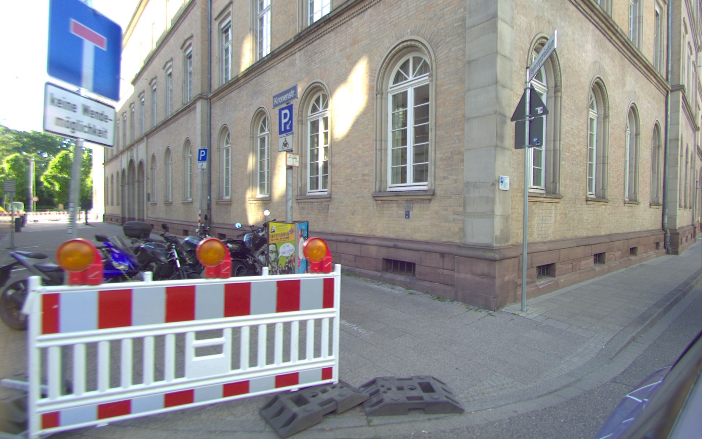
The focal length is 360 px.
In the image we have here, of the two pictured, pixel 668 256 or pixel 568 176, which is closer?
pixel 568 176

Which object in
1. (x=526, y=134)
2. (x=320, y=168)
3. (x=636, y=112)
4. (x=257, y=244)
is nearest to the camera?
(x=526, y=134)

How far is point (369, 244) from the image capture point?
766 cm

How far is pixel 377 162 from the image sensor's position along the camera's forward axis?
24.9 ft

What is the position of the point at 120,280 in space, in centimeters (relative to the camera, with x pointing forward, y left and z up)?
(457, 285, -78)

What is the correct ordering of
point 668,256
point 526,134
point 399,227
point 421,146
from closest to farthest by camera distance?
1. point 526,134
2. point 399,227
3. point 421,146
4. point 668,256

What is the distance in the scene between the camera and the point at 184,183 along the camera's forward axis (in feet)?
55.7

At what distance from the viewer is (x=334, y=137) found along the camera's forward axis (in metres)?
8.69

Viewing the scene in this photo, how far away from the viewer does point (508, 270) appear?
5621mm

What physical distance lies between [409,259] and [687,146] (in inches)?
620

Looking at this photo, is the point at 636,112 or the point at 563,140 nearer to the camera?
the point at 563,140

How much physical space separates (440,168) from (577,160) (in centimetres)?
357

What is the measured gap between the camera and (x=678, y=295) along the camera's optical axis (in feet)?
22.0

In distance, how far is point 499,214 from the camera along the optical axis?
5581mm

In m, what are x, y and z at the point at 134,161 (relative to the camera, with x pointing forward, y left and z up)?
(25.33, 14.83, 3.59)

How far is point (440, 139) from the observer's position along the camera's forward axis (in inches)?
251

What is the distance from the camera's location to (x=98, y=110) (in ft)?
8.83

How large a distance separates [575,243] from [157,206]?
801 inches

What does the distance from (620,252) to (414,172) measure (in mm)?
6406

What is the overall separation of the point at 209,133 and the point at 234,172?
290 cm

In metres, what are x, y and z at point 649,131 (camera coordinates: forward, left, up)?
(11.59, -9.67, 2.58)

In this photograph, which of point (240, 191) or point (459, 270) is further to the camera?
point (240, 191)

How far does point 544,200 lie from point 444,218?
2.07 meters
